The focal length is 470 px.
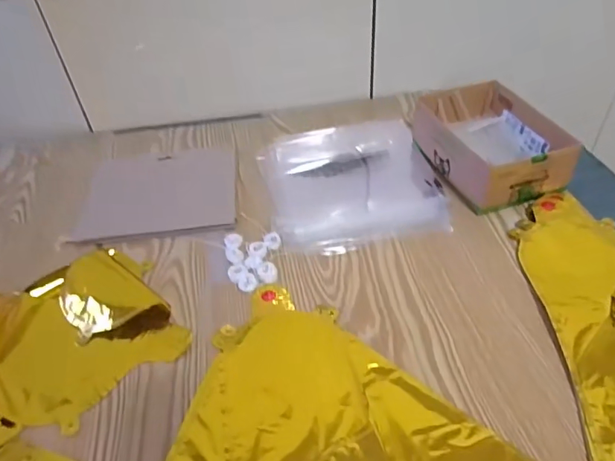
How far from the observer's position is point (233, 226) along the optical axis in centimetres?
57.9

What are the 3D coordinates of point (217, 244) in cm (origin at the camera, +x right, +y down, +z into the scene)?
(-10.5, 1.6, 55.2)

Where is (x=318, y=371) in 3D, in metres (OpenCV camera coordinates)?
(0.010, 0.126, 0.423)

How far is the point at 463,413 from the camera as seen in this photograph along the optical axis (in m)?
0.39

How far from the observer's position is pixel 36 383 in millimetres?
433

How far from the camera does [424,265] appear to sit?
1.684ft

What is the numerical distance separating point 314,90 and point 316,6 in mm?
124

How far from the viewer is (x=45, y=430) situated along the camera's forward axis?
394 mm

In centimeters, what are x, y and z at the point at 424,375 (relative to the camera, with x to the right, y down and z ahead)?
(10.3, 12.8, 41.6)

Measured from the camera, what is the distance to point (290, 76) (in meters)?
0.75

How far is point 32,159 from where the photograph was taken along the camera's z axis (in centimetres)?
70.5

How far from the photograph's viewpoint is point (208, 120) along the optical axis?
782 mm

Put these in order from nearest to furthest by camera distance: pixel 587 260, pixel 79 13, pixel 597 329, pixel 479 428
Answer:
pixel 479 428 < pixel 597 329 < pixel 587 260 < pixel 79 13

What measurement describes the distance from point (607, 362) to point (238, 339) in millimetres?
326

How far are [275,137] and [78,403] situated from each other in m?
0.45

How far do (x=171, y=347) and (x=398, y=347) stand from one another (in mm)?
216

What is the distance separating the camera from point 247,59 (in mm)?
744

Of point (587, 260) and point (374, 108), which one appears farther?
point (374, 108)

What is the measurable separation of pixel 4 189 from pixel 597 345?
2.402ft

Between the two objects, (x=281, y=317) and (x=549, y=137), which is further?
(x=549, y=137)

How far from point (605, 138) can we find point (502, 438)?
1.25 metres

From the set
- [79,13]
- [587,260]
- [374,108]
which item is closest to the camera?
[587,260]

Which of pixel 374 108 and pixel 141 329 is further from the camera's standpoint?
pixel 374 108
